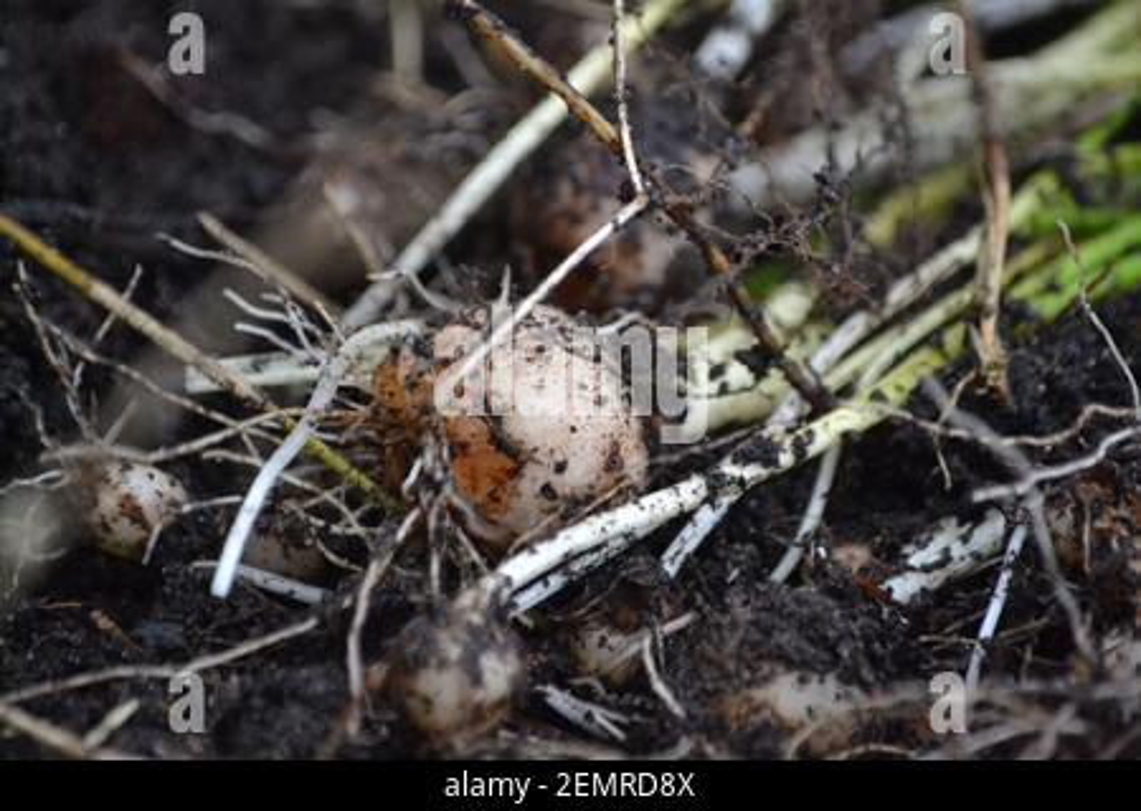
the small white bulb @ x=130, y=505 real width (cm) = 1
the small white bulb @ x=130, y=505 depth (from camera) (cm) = 22
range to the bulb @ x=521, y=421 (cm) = 21
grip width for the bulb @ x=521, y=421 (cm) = 3
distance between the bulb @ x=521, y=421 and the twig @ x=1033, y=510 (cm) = 6
